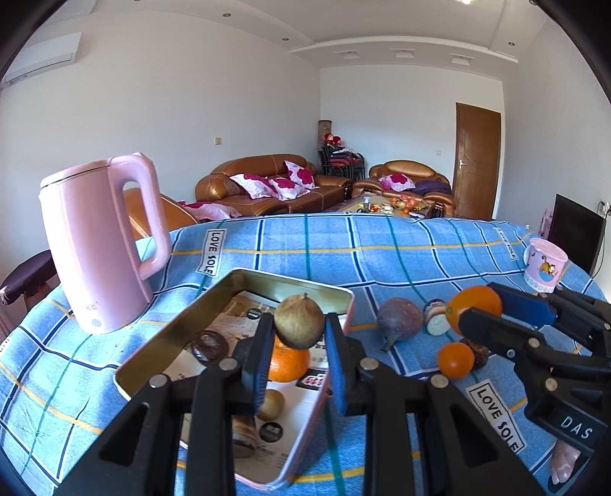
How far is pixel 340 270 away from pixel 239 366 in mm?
285

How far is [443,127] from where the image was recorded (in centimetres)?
294.0

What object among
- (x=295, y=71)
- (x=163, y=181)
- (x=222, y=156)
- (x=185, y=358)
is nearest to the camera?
(x=185, y=358)

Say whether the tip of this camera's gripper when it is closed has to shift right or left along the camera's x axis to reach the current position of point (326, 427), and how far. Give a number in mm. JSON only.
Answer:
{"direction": "right", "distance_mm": 22}

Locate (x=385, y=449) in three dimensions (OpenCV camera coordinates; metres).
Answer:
(0.022, 0.047, 0.041)

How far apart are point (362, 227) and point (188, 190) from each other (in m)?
2.32

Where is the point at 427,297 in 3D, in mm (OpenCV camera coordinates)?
(182, 51, 291)

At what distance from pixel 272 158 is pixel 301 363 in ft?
10.09

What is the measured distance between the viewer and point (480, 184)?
2988 mm

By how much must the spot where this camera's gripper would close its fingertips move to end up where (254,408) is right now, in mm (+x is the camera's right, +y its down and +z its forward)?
(-14, 14, -66)

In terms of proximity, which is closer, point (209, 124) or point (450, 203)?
point (209, 124)

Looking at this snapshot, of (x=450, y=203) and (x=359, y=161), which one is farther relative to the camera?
(x=359, y=161)

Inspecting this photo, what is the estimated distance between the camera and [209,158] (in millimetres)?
2315

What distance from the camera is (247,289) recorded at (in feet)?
0.97

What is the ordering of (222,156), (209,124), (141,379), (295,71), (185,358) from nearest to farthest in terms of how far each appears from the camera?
(141,379)
(185,358)
(209,124)
(222,156)
(295,71)

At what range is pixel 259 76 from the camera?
247.4 centimetres

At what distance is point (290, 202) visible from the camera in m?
2.31

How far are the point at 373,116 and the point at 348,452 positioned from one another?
4.52 metres

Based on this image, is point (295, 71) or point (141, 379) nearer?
point (141, 379)

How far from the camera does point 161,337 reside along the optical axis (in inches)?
6.90

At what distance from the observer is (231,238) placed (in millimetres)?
375

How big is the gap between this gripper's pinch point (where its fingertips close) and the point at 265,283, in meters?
0.15

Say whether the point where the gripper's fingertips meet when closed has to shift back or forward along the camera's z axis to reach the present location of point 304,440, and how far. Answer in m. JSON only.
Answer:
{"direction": "back", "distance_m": 0.020}

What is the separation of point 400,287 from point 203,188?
7.628ft

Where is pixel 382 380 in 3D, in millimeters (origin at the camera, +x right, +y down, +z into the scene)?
(28, 40, 68)

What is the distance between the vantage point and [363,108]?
11.439 feet

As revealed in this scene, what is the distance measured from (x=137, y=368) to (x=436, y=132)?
446.2cm
